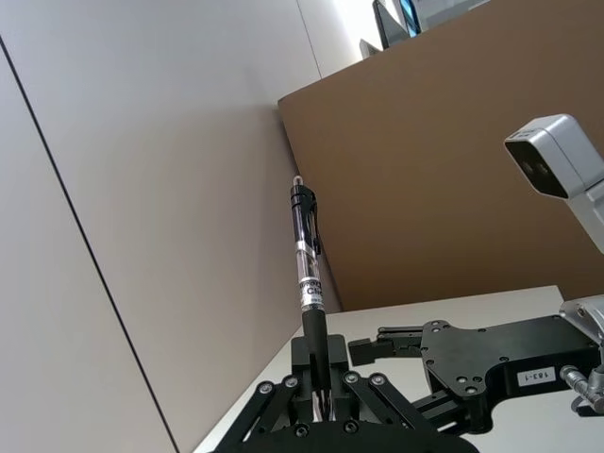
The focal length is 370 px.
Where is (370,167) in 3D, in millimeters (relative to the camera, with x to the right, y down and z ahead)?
(152, -122, 851)

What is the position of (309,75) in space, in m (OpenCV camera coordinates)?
(0.017, -0.457, 1.162)

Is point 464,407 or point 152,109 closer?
point 464,407

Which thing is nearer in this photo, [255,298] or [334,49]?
[255,298]

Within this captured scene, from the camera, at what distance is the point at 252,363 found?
69.0 centimetres

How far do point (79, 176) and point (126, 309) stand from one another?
0.183m

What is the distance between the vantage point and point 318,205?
3.066 feet

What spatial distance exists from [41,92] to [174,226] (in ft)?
0.808

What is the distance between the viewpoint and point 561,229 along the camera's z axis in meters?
0.717

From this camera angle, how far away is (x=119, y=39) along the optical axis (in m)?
0.554

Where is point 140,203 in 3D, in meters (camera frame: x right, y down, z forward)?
(-0.240, -0.026, 0.544)

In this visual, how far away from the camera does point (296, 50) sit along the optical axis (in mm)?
1117

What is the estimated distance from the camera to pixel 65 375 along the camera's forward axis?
412mm

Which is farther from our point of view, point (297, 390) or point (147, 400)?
point (147, 400)

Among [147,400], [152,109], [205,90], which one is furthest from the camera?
[205,90]

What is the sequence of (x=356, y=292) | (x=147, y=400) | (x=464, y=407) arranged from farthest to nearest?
(x=356, y=292) > (x=147, y=400) > (x=464, y=407)

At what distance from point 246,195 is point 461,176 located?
447 millimetres

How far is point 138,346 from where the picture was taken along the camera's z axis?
0.496 meters

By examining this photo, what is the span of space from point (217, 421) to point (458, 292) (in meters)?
0.569

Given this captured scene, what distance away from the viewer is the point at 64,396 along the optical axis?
0.406 m

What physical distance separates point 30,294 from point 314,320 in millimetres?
376

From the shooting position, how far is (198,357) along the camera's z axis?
0.582 m

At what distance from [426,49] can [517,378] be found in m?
0.685
